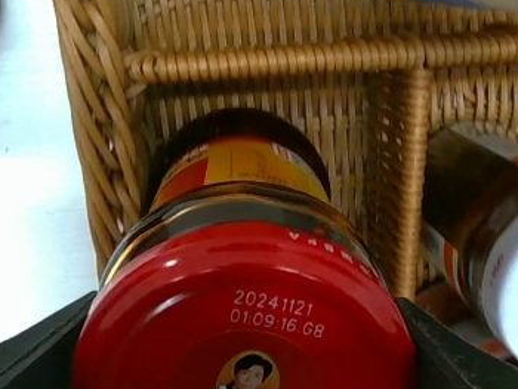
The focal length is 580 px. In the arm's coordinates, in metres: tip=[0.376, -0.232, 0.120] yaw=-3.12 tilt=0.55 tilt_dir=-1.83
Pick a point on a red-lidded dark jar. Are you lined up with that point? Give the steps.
Red-lidded dark jar: pixel (244, 355)
Spot straight below the gripper: (247, 308)
Error right in the image ≈ -0.007 m
Error up in the image ≈ 0.016 m, after correcting for the viewing angle (in raw pixels, the point is below the landing spot)
Image right, in the arm's axes = (cos(yaw), sin(yaw)) = (cos(-3.12), sin(-3.12)) = (-1.000, -0.022)
Image up, in the arm's axes = (-sin(yaw), cos(yaw)) = (0.022, -1.000)
Move = error right × image right + error up × image up = -0.007 × (-1.000, -0.022) + 0.016 × (0.022, -1.000) = (0.007, -0.016) m
New position = tip + move = (0.376, -0.232) + (0.007, -0.016) = (0.383, -0.248) m
Distance to move = √(0.007² + (-0.016)²) = 0.017 m
Lined up (within 0.02 m)? 0.017 < 0.02, so yes
